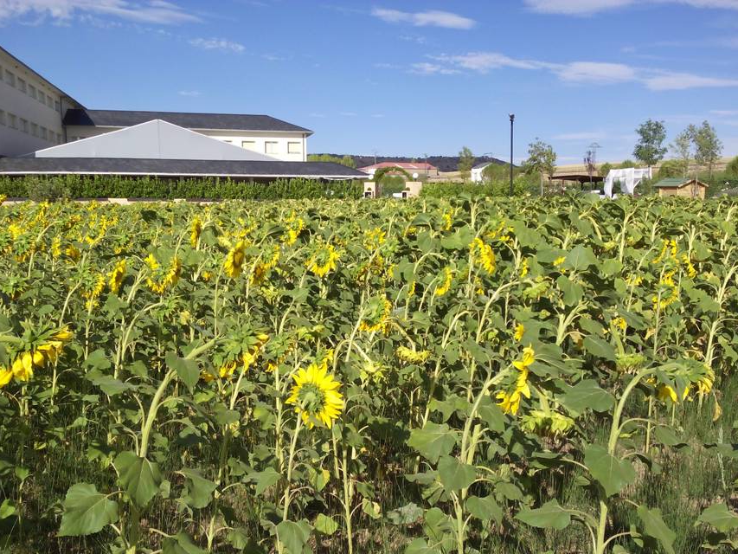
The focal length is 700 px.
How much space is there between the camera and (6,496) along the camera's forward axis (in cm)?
276

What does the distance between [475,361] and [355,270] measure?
1084 millimetres

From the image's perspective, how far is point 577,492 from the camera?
2860 millimetres

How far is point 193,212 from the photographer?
7.04m

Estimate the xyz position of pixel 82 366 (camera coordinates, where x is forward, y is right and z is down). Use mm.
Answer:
(2601, -1054, 330)

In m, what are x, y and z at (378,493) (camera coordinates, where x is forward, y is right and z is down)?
(2.89, 0.04, 0.90)

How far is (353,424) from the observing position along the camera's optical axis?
7.97ft

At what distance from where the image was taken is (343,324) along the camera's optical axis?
299 centimetres

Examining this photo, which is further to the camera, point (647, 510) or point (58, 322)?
point (58, 322)

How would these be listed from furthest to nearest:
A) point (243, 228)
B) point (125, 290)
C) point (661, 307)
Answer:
point (243, 228), point (661, 307), point (125, 290)

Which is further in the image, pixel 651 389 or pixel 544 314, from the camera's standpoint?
pixel 544 314

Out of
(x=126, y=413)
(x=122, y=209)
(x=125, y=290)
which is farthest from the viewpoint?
(x=122, y=209)

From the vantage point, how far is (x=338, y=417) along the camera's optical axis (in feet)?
6.41

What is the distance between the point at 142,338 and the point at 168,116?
5627cm

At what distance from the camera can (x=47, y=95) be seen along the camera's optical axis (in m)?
47.4

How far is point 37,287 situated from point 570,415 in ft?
7.90

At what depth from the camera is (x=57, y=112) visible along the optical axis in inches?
1990

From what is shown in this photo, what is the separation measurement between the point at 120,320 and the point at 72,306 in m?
0.26

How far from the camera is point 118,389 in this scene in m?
1.59

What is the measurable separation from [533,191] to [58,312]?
40560mm

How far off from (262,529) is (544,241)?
2.09 m

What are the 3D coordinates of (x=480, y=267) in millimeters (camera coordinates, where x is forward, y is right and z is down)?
(3291, 527, -43)
